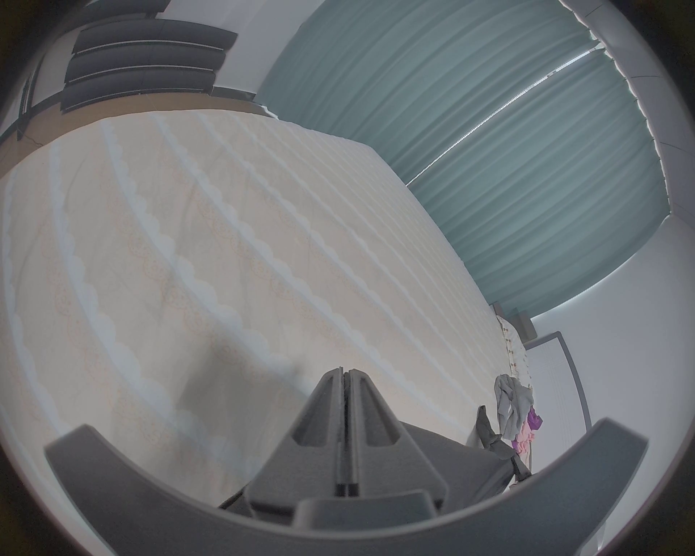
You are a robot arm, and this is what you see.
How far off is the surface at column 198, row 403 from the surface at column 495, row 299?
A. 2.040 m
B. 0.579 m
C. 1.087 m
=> A
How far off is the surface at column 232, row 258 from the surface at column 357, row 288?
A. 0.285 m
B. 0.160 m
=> B
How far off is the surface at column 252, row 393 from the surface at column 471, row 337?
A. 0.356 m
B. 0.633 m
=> B
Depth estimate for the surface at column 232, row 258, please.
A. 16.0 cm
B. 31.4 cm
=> A
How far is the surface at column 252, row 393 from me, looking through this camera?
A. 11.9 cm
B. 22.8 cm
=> A
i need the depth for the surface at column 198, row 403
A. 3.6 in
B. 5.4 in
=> A
